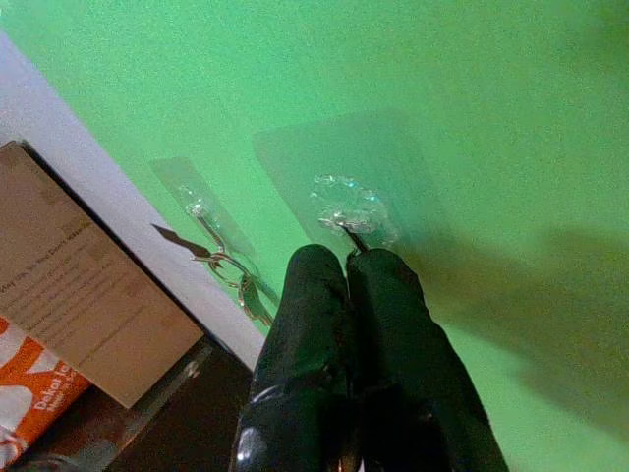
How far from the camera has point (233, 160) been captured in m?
0.13

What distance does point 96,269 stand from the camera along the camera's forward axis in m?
0.55

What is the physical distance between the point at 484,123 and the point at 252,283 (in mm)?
159

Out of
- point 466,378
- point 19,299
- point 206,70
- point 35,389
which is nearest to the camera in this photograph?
point 466,378

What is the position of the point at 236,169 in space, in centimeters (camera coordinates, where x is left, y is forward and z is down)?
(2.5, 13.0, -2.0)

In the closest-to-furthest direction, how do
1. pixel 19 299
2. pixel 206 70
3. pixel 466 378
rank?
pixel 466 378 → pixel 206 70 → pixel 19 299

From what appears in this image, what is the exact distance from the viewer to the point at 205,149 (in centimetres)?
13.6

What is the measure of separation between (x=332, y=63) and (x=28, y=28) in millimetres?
176

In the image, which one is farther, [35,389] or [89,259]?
[35,389]

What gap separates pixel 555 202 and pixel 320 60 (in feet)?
0.16

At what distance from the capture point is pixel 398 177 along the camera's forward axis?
3.30 inches

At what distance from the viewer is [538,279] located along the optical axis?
0.08 m

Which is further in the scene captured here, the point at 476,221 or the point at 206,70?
the point at 206,70

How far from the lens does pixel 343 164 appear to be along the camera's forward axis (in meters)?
0.09

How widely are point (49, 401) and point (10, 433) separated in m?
0.06

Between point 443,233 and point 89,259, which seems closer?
point 443,233

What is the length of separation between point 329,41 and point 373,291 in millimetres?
50

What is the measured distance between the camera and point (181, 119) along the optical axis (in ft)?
0.43

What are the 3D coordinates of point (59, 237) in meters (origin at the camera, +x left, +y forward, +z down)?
(0.338, 0.521, 0.008)

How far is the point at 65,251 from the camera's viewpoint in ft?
1.73

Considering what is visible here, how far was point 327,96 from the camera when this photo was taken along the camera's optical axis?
0.08 metres

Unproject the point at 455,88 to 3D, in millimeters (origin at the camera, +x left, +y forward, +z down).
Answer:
(-22, 62, -23)
